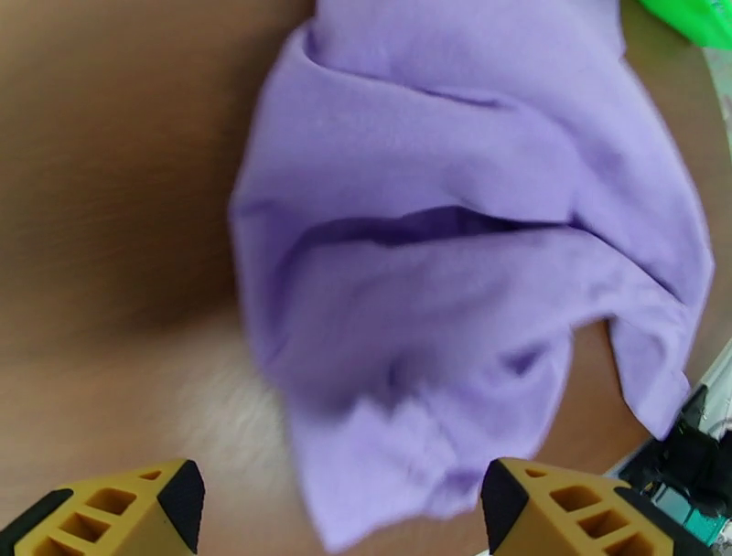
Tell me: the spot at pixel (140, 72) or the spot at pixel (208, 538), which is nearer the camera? spot at pixel (140, 72)
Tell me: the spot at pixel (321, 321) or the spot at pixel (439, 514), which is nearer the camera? spot at pixel (321, 321)
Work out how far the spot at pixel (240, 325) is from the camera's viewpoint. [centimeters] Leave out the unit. 15.1
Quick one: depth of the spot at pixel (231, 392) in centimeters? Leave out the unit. 15.4
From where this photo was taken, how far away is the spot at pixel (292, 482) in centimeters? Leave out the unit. 16.8
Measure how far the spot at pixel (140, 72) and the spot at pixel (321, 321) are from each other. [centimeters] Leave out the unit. 13.2
